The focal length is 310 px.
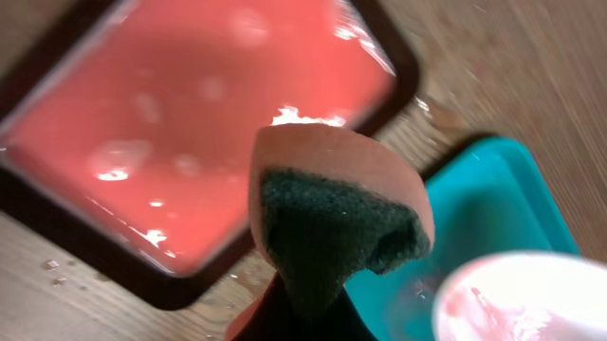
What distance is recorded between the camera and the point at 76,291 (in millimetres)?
263

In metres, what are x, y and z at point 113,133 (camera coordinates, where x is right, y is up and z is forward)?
(-0.140, 0.028, 0.223)

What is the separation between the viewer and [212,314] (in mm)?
296

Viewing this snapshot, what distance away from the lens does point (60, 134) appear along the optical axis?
216 mm

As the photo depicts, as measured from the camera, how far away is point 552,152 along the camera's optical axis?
313mm

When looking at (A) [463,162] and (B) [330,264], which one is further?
(A) [463,162]

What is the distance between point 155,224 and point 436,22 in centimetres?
28.4

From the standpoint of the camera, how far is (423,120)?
27.4cm

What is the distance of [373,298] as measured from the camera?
0.322 meters

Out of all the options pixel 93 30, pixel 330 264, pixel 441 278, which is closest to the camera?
pixel 330 264

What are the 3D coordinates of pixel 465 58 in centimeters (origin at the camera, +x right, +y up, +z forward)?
(13.8, 9.8, 26.4)

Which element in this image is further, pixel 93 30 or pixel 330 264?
pixel 93 30

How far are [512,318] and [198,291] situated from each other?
26.7 cm

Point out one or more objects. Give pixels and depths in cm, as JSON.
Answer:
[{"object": "sponge", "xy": [332, 223], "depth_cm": 7.5}]

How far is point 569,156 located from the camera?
1.047 feet

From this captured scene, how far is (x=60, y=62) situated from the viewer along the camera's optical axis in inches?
7.80

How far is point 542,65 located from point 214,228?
12.97 inches

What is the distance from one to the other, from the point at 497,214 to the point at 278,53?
0.274 meters
